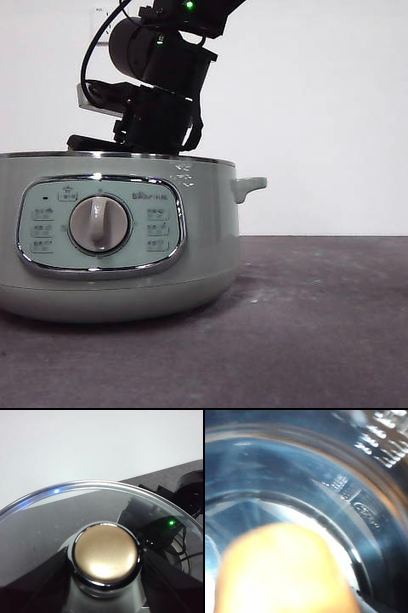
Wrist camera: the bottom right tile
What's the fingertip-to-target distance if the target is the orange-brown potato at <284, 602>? Close to 5.1 cm.
